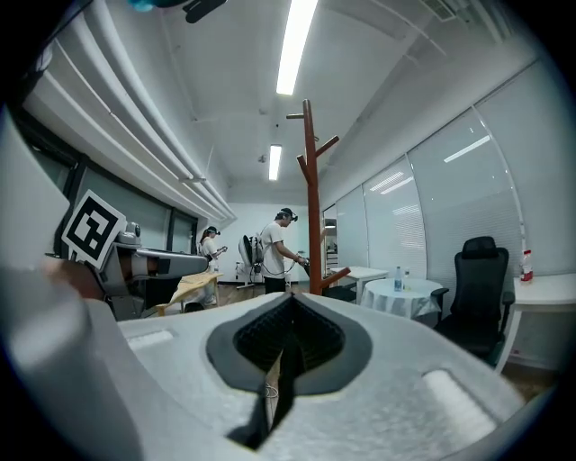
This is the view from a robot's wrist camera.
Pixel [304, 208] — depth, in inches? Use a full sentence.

From the viewpoint of this photo, pixel [304, 208] is 177.3 inches away.

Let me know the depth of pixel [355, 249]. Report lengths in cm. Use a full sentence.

Pixel [355, 249] has a depth from the camera of 268.0 centimeters.

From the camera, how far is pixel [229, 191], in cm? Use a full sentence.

The distance between the lens and pixel [229, 191] is 412.3 centimeters.

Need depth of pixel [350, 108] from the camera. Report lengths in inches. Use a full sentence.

Pixel [350, 108] appears at a camera distance of 71.4 inches.

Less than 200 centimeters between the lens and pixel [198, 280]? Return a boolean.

True

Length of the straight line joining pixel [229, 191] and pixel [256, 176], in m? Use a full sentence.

A straight line from pixel [229, 191] to pixel [256, 176] would be 0.999 meters long.

